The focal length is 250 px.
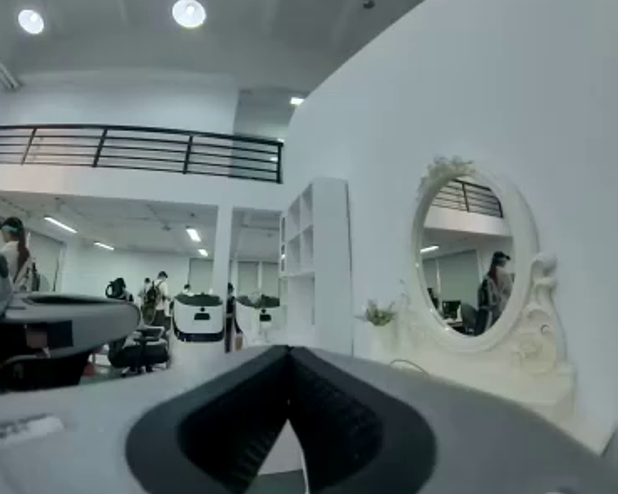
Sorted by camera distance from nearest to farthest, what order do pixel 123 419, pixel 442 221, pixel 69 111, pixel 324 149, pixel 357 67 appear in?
pixel 123 419 → pixel 442 221 → pixel 357 67 → pixel 324 149 → pixel 69 111

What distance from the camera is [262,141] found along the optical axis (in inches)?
162.12

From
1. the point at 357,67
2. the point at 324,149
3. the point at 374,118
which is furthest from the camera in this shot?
the point at 324,149

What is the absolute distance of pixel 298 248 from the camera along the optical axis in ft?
6.896

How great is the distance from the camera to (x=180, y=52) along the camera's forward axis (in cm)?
360.7

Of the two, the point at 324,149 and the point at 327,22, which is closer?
the point at 324,149

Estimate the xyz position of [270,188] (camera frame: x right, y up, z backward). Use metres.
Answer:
(-0.617, 0.941, -3.946)

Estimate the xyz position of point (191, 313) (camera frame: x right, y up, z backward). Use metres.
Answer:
(-1.299, -0.774, -2.643)

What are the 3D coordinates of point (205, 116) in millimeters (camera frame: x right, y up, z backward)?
(-1915, 2405, -4056)

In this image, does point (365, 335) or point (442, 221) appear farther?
point (365, 335)

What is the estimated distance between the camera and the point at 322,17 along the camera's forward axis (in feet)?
11.192

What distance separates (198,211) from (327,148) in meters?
2.640

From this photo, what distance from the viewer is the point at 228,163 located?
391.7 cm

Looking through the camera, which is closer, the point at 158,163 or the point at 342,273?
the point at 342,273

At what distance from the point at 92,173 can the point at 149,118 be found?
1.434m

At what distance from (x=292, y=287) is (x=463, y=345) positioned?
1544 mm

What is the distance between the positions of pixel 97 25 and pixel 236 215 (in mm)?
4507

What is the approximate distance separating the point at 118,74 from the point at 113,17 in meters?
1.201

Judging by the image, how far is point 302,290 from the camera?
2186mm

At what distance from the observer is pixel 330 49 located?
4.015m

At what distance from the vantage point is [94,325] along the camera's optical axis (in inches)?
5.53

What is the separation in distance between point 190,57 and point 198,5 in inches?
45.87

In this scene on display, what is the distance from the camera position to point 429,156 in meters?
0.998
